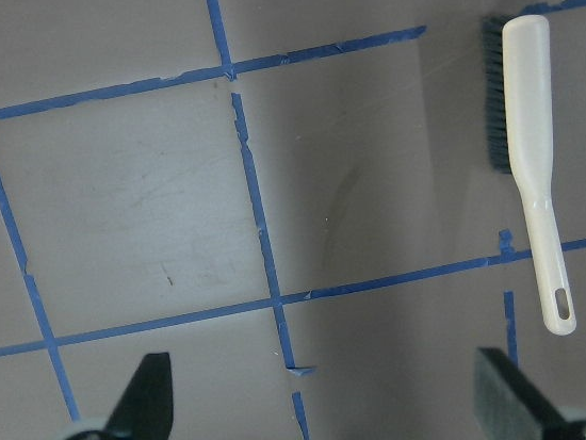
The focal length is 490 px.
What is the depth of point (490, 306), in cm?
52.5
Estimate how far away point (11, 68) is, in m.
0.449
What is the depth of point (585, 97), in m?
0.471
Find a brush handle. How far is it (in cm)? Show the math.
Pixel: (527, 32)
Edge pixels: (522, 16), (550, 331)
Size in pixels = √((550 − 522)² + (331 − 16)²) = 316 px
Actual size ≈ 28.1 cm
Depth = focal length × actual size ÷ size in pixels = 490 × 28.1 ÷ 316 = 43.6 cm
